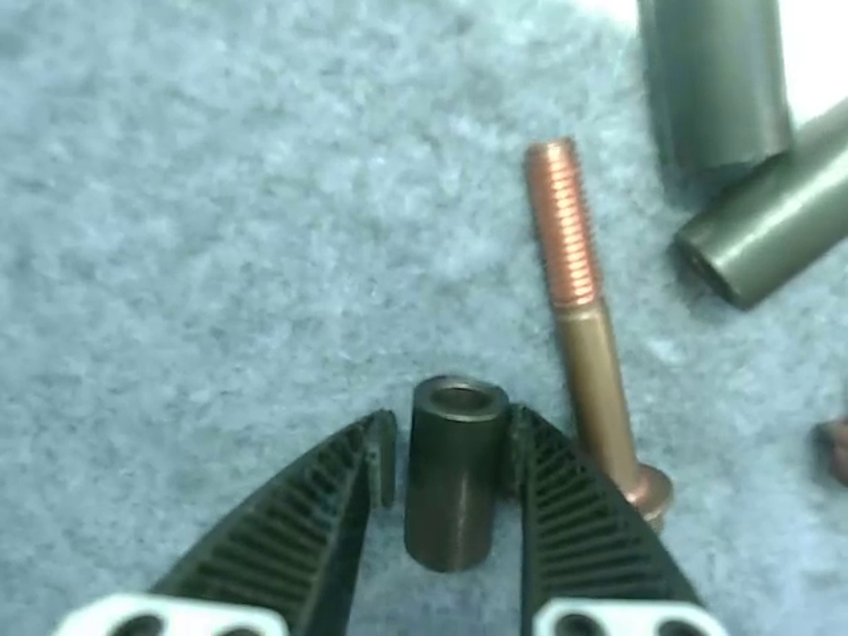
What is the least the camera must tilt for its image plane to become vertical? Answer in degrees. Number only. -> 69
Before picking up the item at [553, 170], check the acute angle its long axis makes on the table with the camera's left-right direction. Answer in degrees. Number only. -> 76
